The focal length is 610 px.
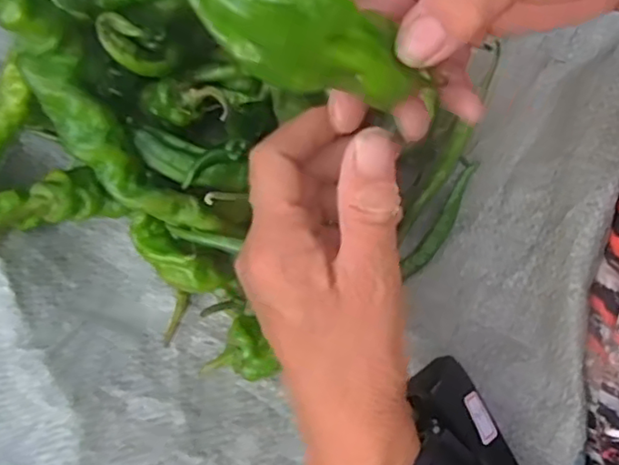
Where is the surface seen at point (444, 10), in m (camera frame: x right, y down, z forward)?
(0.046, -0.074, 0.201)

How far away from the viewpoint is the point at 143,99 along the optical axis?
35.3cm

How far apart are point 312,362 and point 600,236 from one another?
0.598ft

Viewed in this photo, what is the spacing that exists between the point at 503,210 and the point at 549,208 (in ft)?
0.096

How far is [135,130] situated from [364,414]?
0.645 ft

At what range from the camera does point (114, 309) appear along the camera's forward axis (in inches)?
15.16

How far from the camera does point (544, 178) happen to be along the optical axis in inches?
13.75

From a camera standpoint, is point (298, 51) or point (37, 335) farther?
point (37, 335)

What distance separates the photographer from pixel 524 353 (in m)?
0.328

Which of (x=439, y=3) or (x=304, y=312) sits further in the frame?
(x=304, y=312)

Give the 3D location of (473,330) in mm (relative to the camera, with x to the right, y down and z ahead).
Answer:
(94, 56, 339)

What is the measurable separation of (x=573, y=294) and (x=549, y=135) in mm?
105

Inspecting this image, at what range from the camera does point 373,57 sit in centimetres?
20.4

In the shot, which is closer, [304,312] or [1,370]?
[304,312]

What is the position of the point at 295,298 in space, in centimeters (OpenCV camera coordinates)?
(-0.3, 2.4, 22.9)

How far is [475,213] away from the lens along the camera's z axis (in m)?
0.367

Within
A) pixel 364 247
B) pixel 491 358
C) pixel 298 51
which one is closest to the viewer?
pixel 298 51

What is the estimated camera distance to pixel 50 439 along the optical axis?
1.164 feet

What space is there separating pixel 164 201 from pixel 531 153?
0.704ft

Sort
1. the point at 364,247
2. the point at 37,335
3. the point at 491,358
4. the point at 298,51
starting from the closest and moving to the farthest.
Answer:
1. the point at 298,51
2. the point at 364,247
3. the point at 491,358
4. the point at 37,335

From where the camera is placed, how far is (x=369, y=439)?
0.231 meters

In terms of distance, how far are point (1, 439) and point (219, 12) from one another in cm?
28.7

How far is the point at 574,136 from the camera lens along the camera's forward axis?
344 mm
